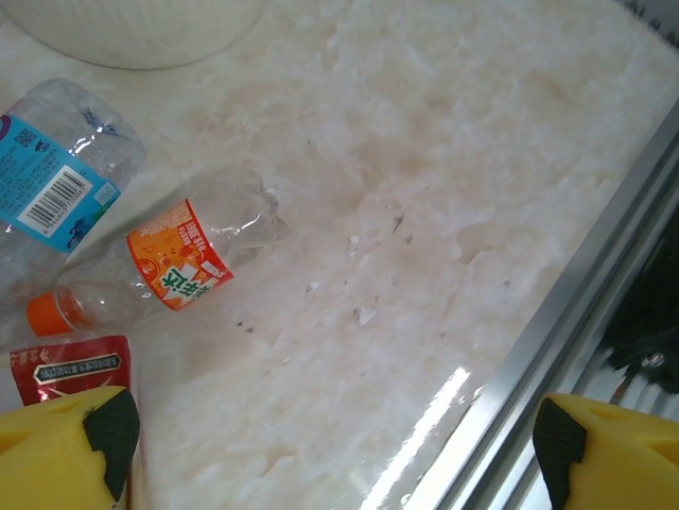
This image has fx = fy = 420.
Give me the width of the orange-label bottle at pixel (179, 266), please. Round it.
About 4 centimeters
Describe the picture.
Two empty bottles and a red packet lie on a marble-patterned surface beside a metal track, with yellow gripper fingers at the lower edges.
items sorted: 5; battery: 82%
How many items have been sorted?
5 items have been sorted.
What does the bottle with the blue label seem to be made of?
It seems to be made of clear plastic.
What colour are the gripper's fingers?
They are yellow with black pads.
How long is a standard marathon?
About 42.2 kilometres.
